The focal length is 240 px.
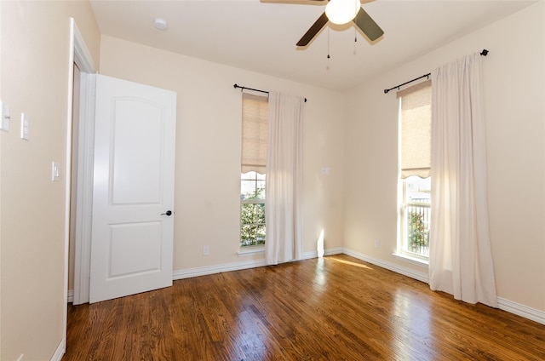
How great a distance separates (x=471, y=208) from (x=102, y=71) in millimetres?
4420

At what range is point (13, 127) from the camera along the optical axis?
1.15 metres

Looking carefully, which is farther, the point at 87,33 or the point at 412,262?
the point at 412,262

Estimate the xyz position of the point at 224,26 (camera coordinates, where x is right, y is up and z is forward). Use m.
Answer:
(-0.53, 1.69, 2.68)

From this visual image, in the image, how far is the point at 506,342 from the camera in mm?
1936

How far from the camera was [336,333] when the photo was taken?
2035 millimetres

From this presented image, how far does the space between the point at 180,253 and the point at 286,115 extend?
2543 millimetres

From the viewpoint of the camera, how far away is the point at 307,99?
4.21 meters

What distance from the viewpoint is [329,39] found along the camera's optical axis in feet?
9.48

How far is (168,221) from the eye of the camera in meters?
2.93

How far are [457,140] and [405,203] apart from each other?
112 cm

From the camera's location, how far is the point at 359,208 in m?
4.19

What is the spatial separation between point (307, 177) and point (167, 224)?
233 cm

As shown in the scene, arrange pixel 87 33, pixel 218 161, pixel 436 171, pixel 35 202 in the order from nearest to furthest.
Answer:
pixel 35 202 < pixel 87 33 < pixel 436 171 < pixel 218 161

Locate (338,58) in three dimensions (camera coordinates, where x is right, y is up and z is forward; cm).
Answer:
(90, 167, 332)

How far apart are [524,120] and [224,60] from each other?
3457 millimetres

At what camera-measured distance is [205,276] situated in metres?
3.30

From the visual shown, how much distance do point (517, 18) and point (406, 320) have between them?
311cm

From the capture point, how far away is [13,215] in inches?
46.1

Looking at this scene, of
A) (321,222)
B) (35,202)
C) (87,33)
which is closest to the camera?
(35,202)

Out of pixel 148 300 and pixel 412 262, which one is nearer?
pixel 148 300

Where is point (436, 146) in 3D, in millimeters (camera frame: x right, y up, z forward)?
(1999, 421, 2971)
